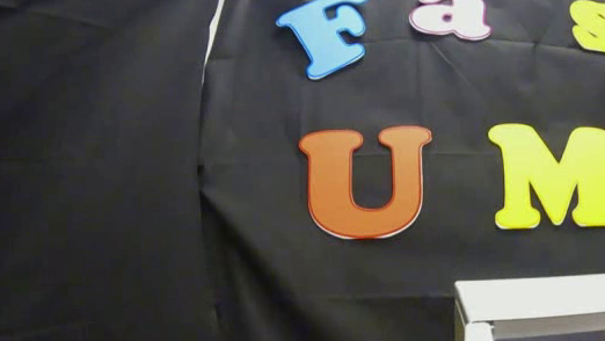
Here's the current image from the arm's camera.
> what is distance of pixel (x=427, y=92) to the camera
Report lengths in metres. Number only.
0.855
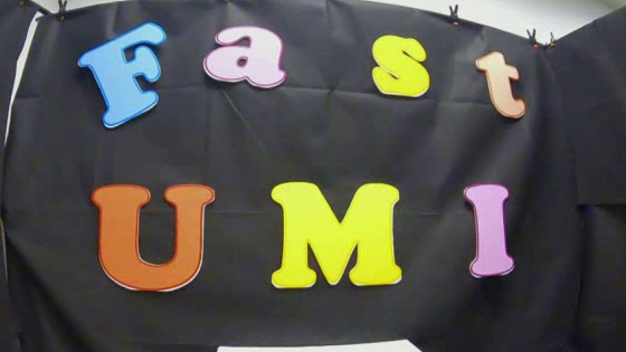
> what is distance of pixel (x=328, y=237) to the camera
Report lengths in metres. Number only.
0.854
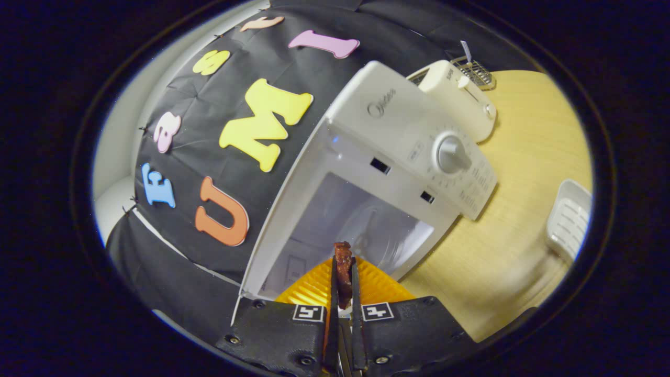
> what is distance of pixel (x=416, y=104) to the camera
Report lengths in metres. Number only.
0.118
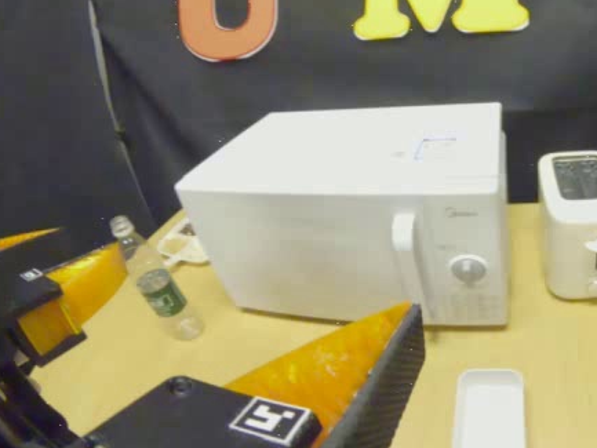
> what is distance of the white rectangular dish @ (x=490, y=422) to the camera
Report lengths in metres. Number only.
0.425
